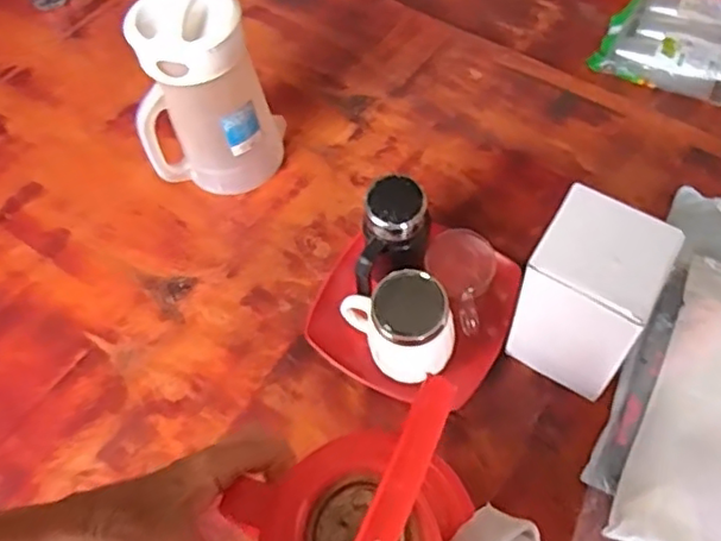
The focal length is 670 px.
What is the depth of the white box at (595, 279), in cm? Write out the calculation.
Edge pixels: (632, 207), (546, 378)
Real size ≈ 19.0 cm
Size in the image = √((632 − 546)² + (378 − 207)²) = 191 px
Distance from the camera = focal length × real size / size in the image = 670 × 19.0 / 191 = 66.6 cm
